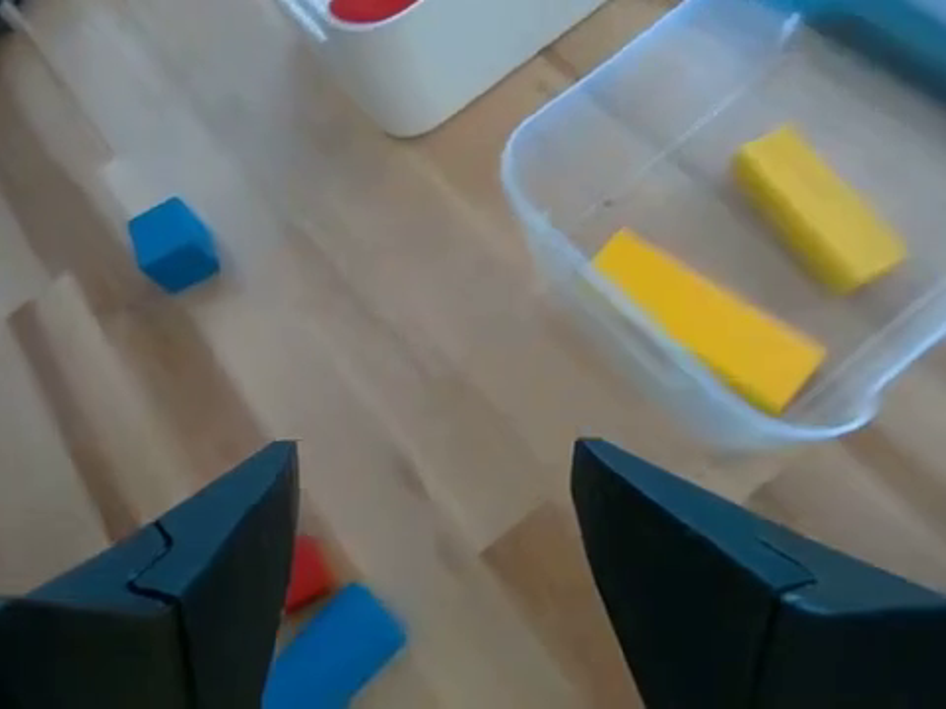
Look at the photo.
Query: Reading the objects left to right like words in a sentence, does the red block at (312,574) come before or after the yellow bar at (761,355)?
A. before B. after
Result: A.
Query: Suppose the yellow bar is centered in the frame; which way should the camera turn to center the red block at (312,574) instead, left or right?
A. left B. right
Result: A.
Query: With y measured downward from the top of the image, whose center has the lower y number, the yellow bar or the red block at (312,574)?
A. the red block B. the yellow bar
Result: B.
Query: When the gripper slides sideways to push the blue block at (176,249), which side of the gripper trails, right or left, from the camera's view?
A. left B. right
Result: B.
